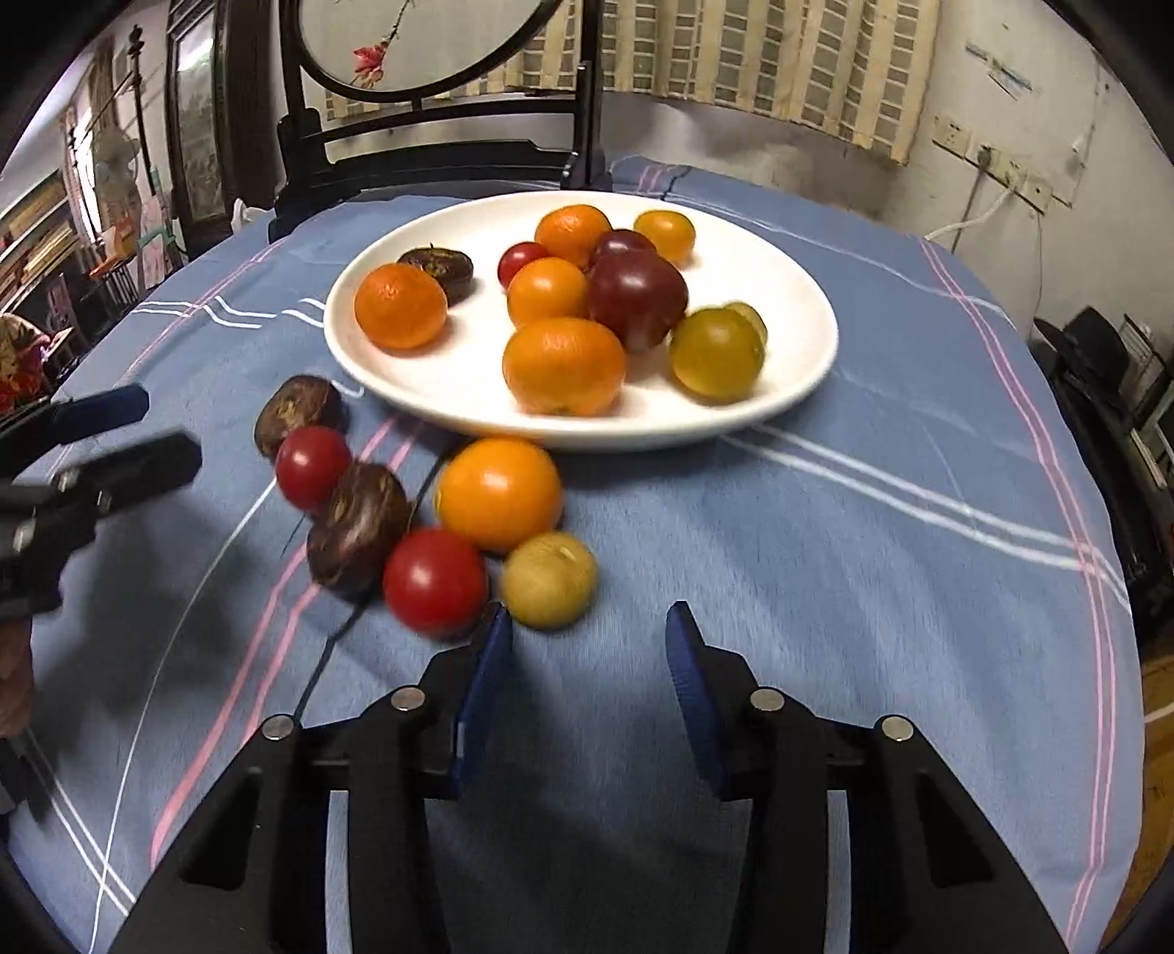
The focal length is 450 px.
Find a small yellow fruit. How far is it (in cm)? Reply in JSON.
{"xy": [549, 580], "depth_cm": 11.5}
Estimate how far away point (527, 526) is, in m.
0.125
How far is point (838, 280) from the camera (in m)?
0.292
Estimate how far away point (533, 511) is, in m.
0.124
